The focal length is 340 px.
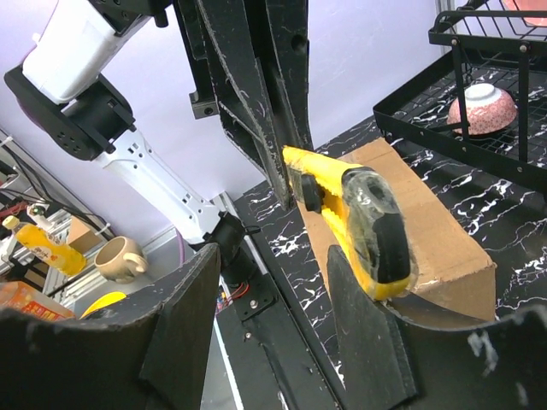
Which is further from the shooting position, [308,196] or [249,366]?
[249,366]

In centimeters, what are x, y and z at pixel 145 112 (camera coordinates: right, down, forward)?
(-29.0, -21.3, 73.7)

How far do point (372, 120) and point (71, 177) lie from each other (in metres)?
0.727

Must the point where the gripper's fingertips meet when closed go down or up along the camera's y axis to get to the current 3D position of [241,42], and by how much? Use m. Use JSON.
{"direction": "up", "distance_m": 0.100}

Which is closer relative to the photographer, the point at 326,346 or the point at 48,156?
the point at 326,346

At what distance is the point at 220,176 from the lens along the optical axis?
0.875 meters

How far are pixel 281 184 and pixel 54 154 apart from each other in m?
0.723

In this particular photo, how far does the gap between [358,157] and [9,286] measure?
2.414ft

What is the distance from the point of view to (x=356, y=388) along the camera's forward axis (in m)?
0.097

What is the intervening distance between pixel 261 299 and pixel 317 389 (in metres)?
0.181

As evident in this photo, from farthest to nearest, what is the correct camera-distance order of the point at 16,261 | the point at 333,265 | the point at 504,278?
the point at 16,261, the point at 504,278, the point at 333,265

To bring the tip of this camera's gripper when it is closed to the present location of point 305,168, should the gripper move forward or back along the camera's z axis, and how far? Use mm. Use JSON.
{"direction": "back", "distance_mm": 27}

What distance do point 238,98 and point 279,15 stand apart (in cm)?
5.2

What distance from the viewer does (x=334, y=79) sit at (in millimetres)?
847

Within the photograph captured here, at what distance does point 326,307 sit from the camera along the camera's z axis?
0.532 metres

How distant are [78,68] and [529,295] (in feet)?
1.963

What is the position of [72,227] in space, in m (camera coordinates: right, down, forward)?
(-0.640, 0.059, 1.037)

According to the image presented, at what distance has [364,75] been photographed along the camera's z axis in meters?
0.872

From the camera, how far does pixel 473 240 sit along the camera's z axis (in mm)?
309

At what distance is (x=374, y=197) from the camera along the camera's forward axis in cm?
7.6

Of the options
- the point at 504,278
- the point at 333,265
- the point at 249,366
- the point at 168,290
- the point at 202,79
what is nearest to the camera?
the point at 168,290

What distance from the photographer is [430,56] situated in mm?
908

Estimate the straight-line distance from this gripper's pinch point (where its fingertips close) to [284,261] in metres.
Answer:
0.494

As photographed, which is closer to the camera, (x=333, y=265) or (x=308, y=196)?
(x=308, y=196)

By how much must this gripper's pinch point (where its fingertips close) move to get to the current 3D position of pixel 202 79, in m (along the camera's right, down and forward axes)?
(-0.044, -0.099, 0.054)

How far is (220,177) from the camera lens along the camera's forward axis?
2.880 ft

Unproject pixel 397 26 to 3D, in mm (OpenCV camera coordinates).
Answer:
(302, -459, 833)
